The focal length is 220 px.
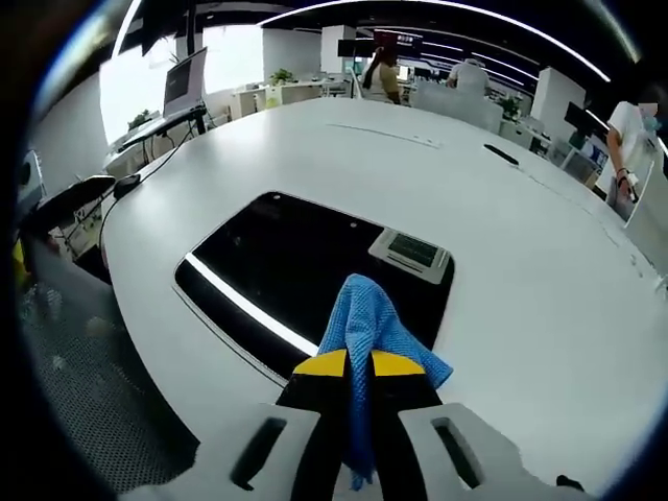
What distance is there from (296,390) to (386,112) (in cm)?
88.3

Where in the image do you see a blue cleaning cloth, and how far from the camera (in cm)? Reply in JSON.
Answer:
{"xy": [367, 326], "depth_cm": 11.6}

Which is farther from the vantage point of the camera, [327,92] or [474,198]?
[327,92]

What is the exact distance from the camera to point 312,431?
0.048 meters

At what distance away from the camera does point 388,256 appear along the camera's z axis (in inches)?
7.38

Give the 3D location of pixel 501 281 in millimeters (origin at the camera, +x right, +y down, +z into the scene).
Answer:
(150, 27, 173)

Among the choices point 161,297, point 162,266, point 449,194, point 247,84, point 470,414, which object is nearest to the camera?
point 470,414

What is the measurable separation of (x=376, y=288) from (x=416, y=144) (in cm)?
41.5

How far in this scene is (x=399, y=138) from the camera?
0.453 meters

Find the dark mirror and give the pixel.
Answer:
(282, 261)

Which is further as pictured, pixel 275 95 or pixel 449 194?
pixel 275 95

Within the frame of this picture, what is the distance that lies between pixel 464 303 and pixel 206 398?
0.208 meters

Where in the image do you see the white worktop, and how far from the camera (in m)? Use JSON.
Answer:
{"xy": [501, 240], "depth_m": 0.214}

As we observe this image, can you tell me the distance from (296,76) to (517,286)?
5.452m

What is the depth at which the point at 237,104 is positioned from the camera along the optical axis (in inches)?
136.87

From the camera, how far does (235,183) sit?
289 millimetres

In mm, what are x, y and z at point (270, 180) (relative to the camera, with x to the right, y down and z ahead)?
(-108, -106, 291)

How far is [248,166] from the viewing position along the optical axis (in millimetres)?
331

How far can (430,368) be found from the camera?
111 mm

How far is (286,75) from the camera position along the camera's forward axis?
3.242 meters
